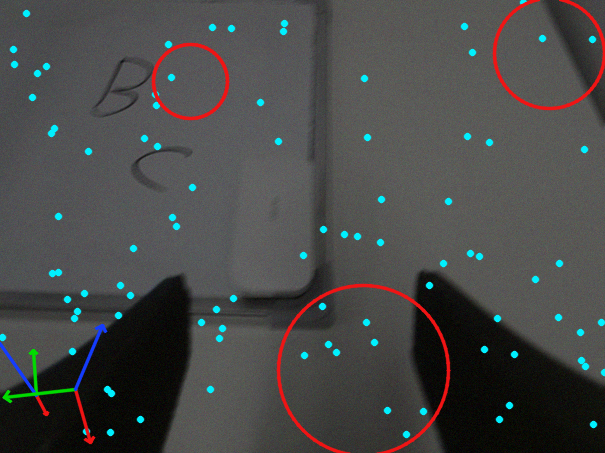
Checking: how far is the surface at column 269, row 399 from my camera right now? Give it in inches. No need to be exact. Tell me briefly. Estimated at 13 inches.
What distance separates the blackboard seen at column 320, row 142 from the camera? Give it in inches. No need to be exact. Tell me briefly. Its depth is about 18 inches.
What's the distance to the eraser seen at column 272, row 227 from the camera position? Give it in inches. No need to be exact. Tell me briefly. 15 inches.
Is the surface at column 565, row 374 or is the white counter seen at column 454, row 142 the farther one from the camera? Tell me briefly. It would be the white counter seen at column 454, row 142.
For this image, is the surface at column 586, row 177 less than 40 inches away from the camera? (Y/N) Y
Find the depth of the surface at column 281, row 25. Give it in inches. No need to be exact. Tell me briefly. Its depth is about 23 inches.
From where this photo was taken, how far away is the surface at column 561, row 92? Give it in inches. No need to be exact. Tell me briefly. Approximately 20 inches.
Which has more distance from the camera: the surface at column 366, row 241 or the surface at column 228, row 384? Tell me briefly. I think the surface at column 366, row 241.
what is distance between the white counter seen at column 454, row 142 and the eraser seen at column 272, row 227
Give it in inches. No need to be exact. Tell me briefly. Straight line: 8 inches.
